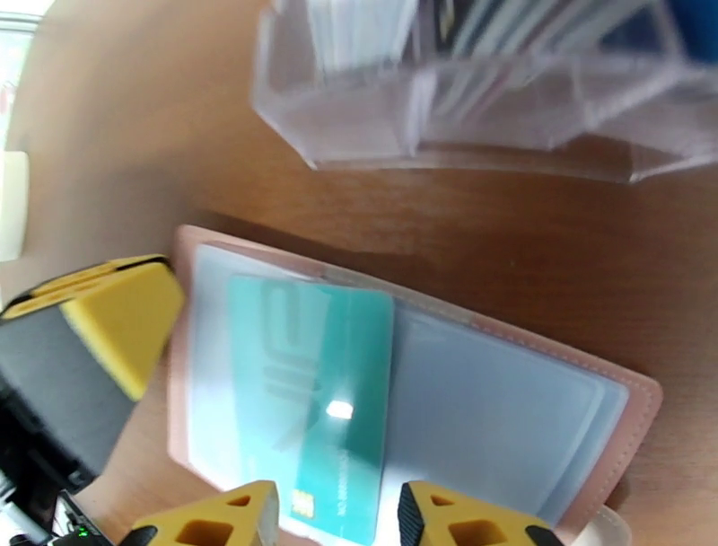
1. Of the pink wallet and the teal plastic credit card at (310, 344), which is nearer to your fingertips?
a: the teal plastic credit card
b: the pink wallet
a
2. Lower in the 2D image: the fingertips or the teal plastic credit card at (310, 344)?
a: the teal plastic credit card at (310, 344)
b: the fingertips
b
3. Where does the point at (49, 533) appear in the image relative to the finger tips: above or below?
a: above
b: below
b
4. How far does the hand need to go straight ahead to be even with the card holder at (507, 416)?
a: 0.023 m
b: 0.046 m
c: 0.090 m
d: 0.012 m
d
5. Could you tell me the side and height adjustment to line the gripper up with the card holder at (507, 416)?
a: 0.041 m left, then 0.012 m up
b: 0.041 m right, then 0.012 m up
b
